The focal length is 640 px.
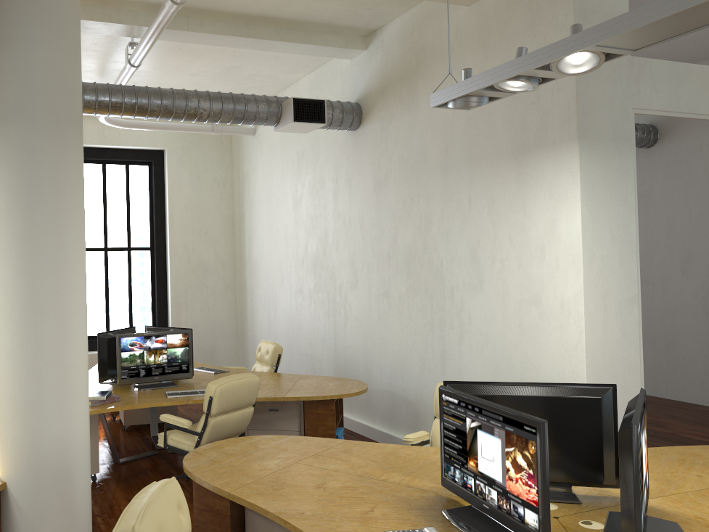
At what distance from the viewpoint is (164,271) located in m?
10.4

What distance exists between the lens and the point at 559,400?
343cm

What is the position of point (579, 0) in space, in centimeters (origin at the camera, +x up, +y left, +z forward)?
(190, -157, 502)

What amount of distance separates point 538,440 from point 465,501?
817 millimetres

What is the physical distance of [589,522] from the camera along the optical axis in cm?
313

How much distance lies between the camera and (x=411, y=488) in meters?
3.47

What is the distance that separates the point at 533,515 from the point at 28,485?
253 centimetres

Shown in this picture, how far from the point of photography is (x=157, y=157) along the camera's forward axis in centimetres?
1039

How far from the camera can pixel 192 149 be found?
10515mm

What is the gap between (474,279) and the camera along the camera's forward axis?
233 inches

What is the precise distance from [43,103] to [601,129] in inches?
153

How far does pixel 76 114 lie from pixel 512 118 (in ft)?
11.4

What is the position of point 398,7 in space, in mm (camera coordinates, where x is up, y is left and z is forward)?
(2539, -410, 6528)

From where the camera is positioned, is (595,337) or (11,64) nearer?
(11,64)

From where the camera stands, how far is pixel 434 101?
4170 mm

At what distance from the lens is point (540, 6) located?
5243 mm

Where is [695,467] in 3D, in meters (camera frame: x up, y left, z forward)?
(-1.12, -1.84, 4.01)

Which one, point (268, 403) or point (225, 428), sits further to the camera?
point (268, 403)

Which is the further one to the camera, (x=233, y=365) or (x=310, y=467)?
(x=233, y=365)

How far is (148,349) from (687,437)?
5.79 m

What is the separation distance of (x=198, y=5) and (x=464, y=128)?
273 cm

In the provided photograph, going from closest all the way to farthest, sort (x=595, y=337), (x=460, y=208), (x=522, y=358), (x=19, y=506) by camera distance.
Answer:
(x=19, y=506) < (x=595, y=337) < (x=522, y=358) < (x=460, y=208)

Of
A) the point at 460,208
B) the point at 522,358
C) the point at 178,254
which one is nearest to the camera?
the point at 522,358
